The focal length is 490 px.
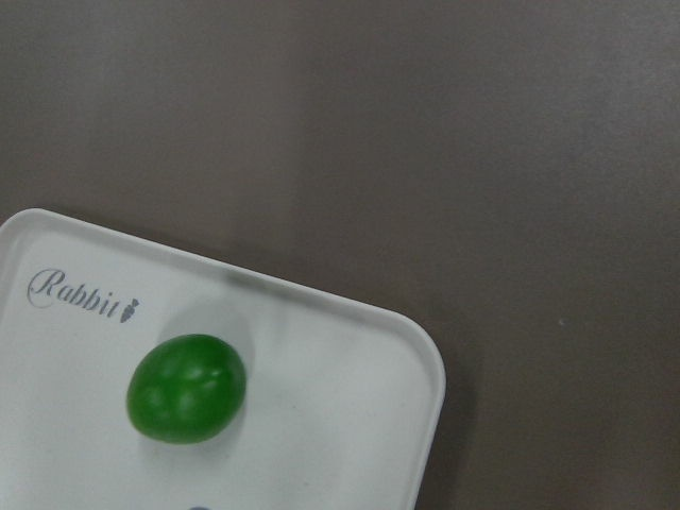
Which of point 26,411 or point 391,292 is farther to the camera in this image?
point 26,411

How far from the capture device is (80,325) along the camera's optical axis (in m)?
0.315

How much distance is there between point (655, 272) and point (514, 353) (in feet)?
0.248

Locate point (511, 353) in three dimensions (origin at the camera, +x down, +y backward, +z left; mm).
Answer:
(50, -245, -85)

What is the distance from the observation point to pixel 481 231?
257 millimetres

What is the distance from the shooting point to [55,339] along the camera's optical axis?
1.046ft

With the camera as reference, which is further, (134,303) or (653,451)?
(134,303)

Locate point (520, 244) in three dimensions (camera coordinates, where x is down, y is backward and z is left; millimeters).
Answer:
(-4, -250, -91)

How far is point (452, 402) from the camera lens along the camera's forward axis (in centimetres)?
24.9

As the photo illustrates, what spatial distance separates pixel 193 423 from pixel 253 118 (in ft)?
0.586

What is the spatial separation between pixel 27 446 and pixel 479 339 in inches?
11.42

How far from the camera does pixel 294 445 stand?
0.267 metres

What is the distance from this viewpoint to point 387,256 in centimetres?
26.8

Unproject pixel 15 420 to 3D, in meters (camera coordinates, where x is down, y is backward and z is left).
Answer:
(0.109, -0.319, 0.212)

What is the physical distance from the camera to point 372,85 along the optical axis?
0.933 ft

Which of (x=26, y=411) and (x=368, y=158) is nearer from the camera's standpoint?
(x=368, y=158)

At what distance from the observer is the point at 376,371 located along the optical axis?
0.260m

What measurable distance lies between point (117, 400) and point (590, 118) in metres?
0.312

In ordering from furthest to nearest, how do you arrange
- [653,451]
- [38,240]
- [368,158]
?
[38,240] > [368,158] > [653,451]

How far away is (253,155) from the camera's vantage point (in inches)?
11.79

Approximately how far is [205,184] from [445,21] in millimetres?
171

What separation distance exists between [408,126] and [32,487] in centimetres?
32.0

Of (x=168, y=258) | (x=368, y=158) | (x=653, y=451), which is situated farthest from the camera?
(x=168, y=258)
